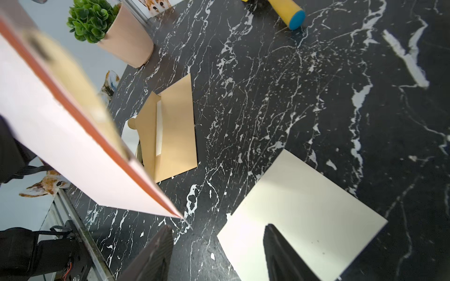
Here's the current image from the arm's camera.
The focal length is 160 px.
Along the tool axis, the paper located at x=327, y=224 sits beyond the tool tip by 43 millimetres.
The brown envelope located at x=175, y=160 is located 219 millimetres from the end effector's fingertips.
The lateral correction needed for the paper located at x=327, y=224 is to the right.
